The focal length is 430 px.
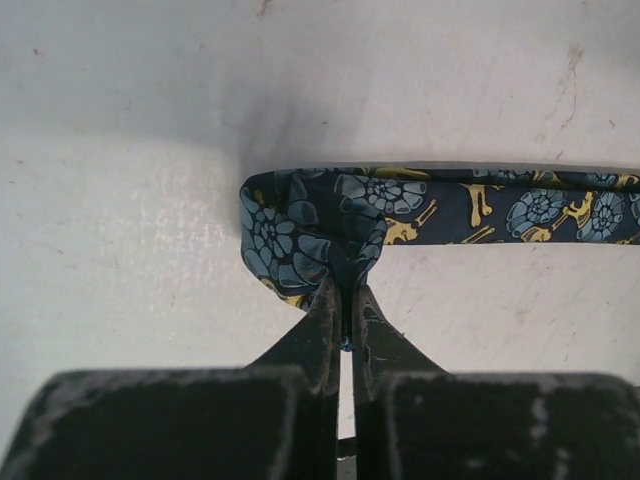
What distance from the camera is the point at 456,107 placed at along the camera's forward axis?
19.6 centimetres

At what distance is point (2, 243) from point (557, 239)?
10.66 inches

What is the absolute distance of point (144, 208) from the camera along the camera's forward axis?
0.17 m

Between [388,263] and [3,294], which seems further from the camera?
[388,263]

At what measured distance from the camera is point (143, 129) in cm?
16.1

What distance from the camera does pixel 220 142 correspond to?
171 millimetres

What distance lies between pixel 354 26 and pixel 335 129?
0.04m

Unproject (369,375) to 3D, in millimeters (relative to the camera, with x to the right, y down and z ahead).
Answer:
(8, 23, 72)

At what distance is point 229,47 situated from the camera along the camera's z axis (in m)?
0.16

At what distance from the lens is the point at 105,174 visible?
0.540 feet

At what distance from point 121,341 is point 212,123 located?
0.357 feet

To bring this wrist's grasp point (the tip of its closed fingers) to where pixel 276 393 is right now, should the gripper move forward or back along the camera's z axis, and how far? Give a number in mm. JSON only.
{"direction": "back", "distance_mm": 114}

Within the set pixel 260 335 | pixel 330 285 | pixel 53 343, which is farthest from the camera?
pixel 260 335

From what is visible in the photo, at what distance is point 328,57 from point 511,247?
0.16 m

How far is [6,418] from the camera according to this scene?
0.20 meters

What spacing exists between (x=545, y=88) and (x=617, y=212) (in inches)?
4.12

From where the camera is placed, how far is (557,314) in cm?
31.1

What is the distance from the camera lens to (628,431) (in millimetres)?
30

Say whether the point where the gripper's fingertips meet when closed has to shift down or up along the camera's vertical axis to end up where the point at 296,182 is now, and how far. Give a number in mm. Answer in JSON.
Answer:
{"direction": "up", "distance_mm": 41}

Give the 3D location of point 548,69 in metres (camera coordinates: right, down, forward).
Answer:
(0.112, -0.084, 0.201)

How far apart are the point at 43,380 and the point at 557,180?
276mm

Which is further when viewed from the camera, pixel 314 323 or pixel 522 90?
pixel 522 90

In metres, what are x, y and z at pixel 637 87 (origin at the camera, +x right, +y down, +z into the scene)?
(0.177, -0.085, 0.224)

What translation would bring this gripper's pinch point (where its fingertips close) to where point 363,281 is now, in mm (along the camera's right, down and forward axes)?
(4, -5, -11)

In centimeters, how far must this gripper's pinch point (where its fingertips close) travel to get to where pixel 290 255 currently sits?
2.5

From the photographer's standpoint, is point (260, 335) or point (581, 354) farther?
point (581, 354)

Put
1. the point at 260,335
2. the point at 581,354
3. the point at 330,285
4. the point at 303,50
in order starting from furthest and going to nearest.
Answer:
the point at 581,354, the point at 260,335, the point at 303,50, the point at 330,285
